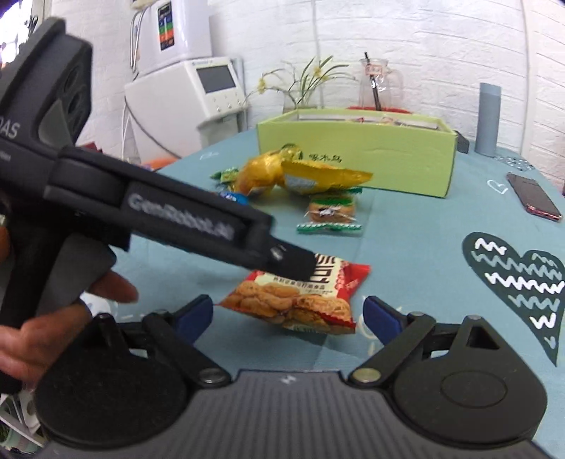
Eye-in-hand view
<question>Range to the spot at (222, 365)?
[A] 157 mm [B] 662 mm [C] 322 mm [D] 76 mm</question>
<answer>[A] 157 mm</answer>
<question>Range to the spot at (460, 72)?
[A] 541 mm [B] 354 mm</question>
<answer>[A] 541 mm</answer>
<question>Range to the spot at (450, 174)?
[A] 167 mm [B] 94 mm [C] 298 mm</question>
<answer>[C] 298 mm</answer>
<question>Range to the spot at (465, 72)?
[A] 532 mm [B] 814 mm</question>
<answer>[A] 532 mm</answer>
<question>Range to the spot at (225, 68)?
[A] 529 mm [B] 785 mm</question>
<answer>[B] 785 mm</answer>
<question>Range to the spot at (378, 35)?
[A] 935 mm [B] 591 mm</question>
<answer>[B] 591 mm</answer>
